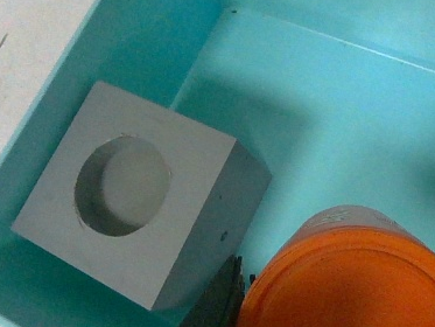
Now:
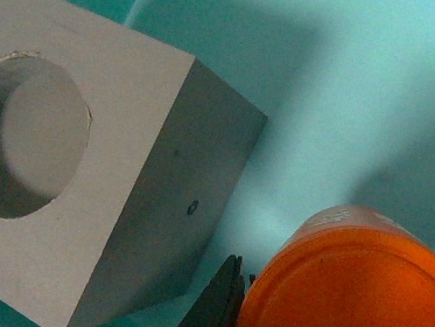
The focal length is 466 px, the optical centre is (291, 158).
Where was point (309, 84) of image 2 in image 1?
[302, 154]
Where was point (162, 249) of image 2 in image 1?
[205, 262]
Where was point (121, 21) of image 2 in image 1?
[168, 108]
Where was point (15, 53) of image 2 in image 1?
[122, 134]
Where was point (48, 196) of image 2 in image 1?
[139, 223]
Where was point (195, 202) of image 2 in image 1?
[225, 232]
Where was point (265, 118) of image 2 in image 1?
[271, 176]
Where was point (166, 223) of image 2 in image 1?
[209, 244]
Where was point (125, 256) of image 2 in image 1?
[187, 262]
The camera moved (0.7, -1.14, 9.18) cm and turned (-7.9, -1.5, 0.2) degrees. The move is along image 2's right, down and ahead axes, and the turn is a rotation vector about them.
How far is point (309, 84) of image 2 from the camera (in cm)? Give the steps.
Same point in image 1: (302, 154)
Lens distortion: small
With the camera's turn undone = (302, 154) rotated by (7.9, 1.5, -0.2) degrees = (314, 89)
Parallax in x = 314 − 309 = 5 px, too small to triangulate
Depth ≈ 21.7 cm
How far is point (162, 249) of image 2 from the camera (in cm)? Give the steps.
Same point in image 1: (205, 262)
Lens distortion: small
With the camera's turn undone = (205, 262) rotated by (7.9, 1.5, -0.2) degrees = (219, 196)
Parallax in x = 219 − 162 = 57 px
Pixels from centre = 219 − 291 = -72 px
Depth = (focal length × move right − pixels from centre × move ahead) / parallax = (466 × 0.7 − (-72) × 9.18) / 57 = (326.2 − (-660.96)) / 57 = 987.16 / 57 = 17.3 cm
